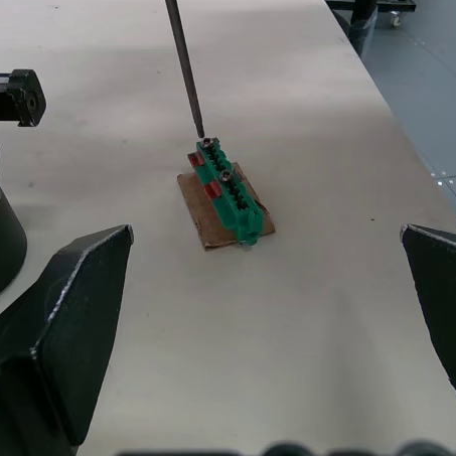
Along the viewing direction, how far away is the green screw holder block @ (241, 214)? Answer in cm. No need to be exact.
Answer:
approximately 14 cm
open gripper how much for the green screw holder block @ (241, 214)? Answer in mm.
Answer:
approximately 14 mm
